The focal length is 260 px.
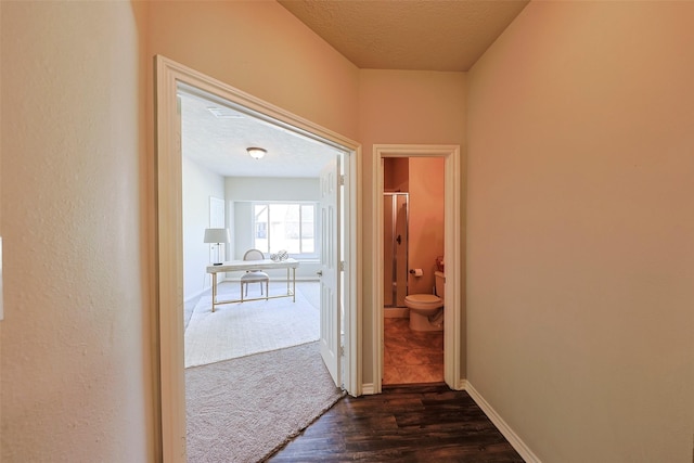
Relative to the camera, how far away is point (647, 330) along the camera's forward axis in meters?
0.94

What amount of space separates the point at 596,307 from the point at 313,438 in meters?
1.69

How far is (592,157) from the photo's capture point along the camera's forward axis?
3.72 ft

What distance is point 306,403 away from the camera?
1.97 metres

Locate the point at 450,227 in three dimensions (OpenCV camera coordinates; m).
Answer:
(0.84, -0.04, 2.15)

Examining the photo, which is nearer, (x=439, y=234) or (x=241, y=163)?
(x=439, y=234)

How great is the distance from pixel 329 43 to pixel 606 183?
176 cm

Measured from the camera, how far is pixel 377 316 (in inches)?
82.1

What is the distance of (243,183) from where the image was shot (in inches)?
246

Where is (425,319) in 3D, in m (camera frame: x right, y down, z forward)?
(1.03, 1.15, 3.45)

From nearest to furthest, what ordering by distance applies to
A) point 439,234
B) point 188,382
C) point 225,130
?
point 188,382
point 225,130
point 439,234

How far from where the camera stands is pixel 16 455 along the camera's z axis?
0.47 m

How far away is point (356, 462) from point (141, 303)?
141 centimetres

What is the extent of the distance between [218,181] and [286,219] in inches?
69.4

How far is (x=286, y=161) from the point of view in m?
4.80

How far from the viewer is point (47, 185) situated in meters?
0.55

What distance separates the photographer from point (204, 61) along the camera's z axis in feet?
3.87

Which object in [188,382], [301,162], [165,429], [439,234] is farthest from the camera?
[301,162]

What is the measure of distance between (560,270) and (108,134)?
189 centimetres

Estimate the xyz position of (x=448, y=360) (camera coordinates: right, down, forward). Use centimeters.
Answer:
(84, 107, 219)

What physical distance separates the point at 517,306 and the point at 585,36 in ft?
4.52

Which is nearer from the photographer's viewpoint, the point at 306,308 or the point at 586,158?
the point at 586,158

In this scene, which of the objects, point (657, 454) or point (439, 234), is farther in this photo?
point (439, 234)
